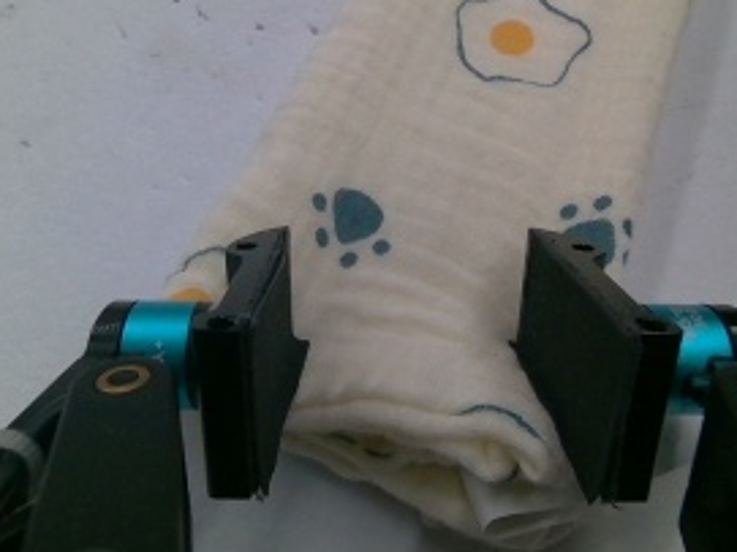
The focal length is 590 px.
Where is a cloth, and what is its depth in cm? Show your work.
Pixel: (460, 131)
Endpoints: (255, 154), (628, 240)
Span in the image = sqrt((628 - 255)^2 + (240 - 154)^2) = 383 px
True span ≈ 7.4 cm
Distance = focal length * true span / span in the image = 590 * 7.4 / 383 = 11.4 cm
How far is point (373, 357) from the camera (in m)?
0.093
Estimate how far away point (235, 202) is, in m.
0.108
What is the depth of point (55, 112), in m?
0.142
